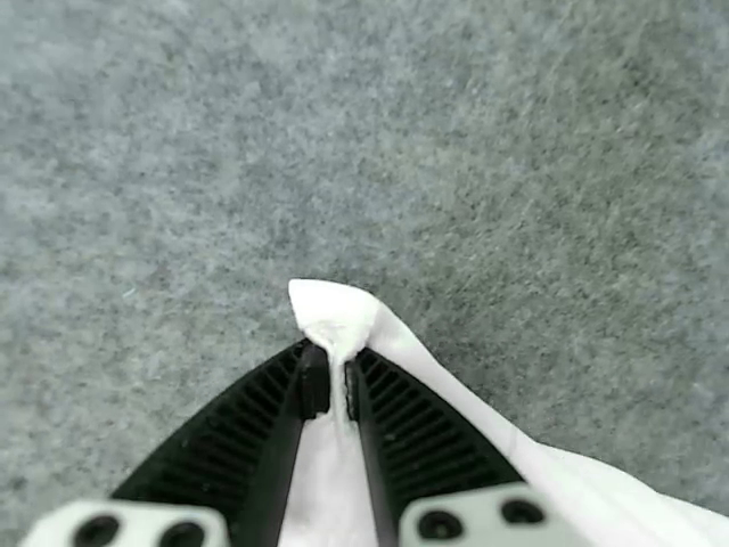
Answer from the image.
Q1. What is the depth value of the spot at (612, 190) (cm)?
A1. 12.0 centimetres.

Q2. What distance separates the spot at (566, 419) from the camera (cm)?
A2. 13.3 centimetres.

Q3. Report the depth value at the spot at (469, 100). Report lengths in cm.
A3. 11.2 centimetres.

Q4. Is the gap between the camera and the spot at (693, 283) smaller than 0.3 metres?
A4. Yes.

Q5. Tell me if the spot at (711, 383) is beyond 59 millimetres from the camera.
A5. Yes.

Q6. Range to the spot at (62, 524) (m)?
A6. 0.069 metres.

